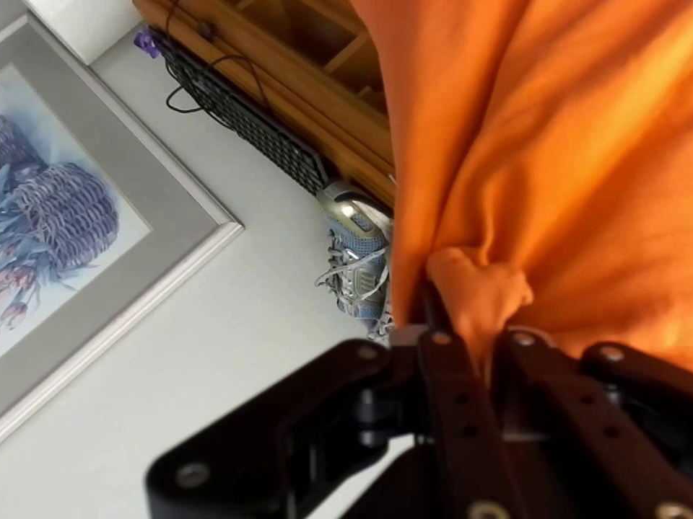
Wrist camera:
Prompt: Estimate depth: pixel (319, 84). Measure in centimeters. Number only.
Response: 65.4

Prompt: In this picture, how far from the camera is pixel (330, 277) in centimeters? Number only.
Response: 80.7

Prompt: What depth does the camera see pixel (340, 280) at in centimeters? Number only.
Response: 77.5

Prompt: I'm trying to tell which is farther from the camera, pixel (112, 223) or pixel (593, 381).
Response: pixel (112, 223)

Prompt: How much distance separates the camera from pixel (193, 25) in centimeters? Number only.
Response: 75.0

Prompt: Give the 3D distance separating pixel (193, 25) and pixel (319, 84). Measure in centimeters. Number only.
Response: 23.6

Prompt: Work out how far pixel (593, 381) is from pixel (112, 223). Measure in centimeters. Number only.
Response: 99.2

